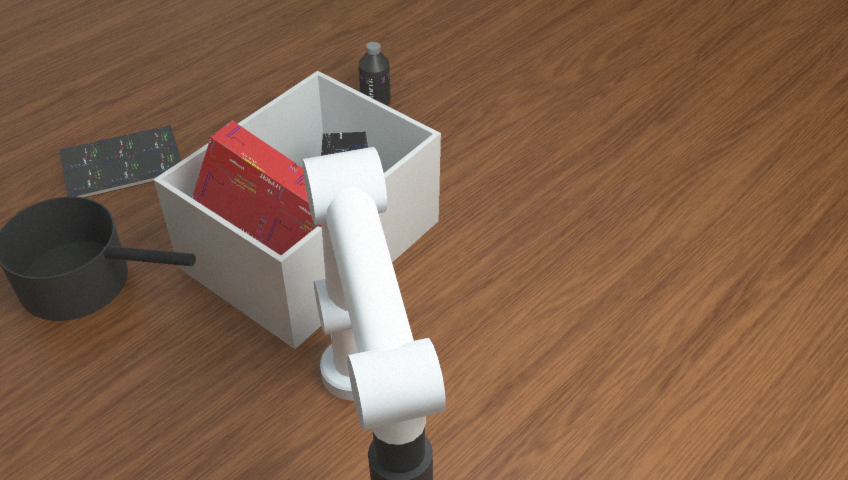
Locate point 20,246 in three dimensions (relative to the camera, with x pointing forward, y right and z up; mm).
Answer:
(1622, -731, -12)

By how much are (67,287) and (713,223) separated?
119.8 centimetres

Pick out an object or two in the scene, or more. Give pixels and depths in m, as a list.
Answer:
- bottle [375,74]: 1.924 m
- book [119,162]: 1.849 m

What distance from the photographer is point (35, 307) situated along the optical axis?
5.096ft

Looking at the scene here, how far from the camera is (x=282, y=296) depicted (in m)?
1.44

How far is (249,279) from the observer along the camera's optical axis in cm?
148.7

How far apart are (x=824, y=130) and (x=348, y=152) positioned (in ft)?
4.21

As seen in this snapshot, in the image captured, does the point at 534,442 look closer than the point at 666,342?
Yes

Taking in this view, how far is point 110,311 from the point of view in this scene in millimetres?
1588

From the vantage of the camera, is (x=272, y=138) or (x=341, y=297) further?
(x=272, y=138)

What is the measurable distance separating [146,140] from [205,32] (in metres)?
0.43

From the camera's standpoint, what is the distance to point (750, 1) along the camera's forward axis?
91.37 inches

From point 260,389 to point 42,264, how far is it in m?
0.52

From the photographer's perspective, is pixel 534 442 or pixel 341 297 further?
pixel 534 442

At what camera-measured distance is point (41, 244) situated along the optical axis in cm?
166.5

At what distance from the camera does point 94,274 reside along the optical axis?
1535mm

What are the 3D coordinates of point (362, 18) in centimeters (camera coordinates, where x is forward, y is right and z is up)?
(225.2, -15.5, 55.7)

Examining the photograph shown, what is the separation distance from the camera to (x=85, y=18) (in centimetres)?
224.4
